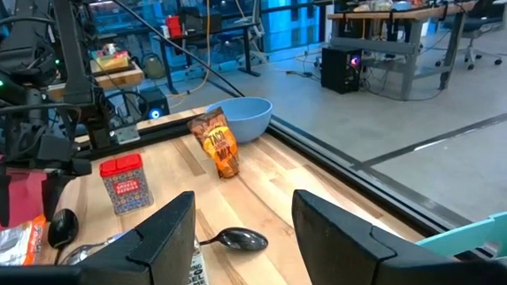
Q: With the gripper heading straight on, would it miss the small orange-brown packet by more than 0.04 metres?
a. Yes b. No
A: a. Yes
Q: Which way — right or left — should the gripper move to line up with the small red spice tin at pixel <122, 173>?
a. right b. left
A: b. left
